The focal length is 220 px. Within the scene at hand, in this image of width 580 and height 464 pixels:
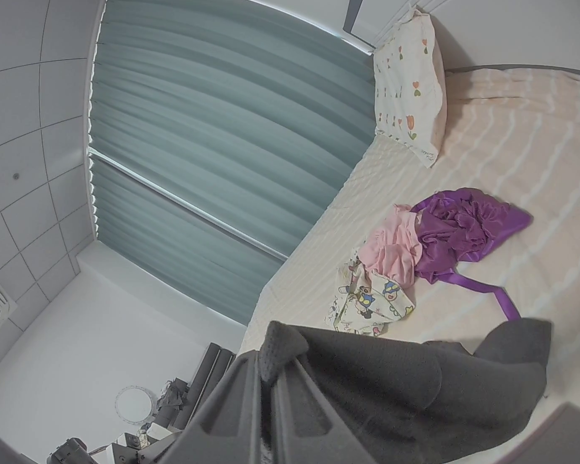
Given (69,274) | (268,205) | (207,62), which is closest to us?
(207,62)

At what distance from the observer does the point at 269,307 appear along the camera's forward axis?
1448 millimetres

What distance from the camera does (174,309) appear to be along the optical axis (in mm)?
2660

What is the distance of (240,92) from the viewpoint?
1400 mm

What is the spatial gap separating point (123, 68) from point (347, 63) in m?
1.850

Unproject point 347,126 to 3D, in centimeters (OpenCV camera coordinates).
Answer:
(41.7, -74.4, 145.7)

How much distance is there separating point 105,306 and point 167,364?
4.162 ft

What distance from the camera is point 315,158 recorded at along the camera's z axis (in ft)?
5.303

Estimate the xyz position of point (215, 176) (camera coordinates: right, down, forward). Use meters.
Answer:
(-0.647, -0.495, 1.807)

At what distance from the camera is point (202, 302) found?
9.575 feet

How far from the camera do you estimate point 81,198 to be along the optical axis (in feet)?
6.646

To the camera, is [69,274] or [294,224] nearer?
[294,224]

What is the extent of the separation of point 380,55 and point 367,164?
0.534 metres

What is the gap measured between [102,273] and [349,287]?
3392 mm

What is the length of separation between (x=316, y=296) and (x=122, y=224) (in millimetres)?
2751

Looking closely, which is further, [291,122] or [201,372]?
[201,372]

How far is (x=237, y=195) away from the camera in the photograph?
188.9 cm

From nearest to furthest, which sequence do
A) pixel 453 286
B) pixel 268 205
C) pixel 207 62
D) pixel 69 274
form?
pixel 453 286 → pixel 207 62 → pixel 268 205 → pixel 69 274

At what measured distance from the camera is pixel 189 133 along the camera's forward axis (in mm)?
1610

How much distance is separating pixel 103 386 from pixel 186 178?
2821 mm

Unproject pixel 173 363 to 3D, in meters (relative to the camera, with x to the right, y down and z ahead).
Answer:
(-1.550, 1.808, 2.409)

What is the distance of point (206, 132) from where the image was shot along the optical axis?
159.4cm

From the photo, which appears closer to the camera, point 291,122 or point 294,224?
point 291,122
